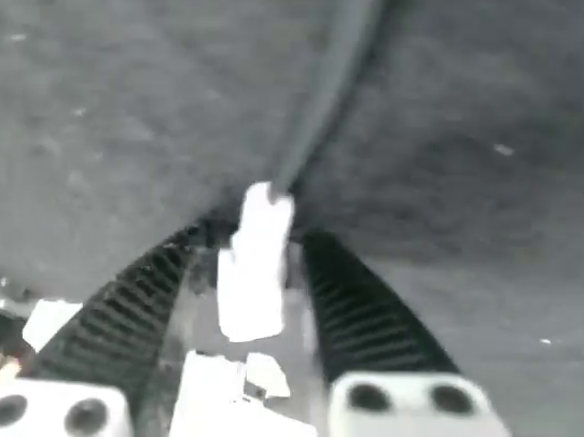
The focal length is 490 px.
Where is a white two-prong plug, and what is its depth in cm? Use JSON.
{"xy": [255, 269], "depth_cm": 11.7}
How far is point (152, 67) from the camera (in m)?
0.089
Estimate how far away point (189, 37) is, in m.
0.081
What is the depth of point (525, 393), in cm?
16.9
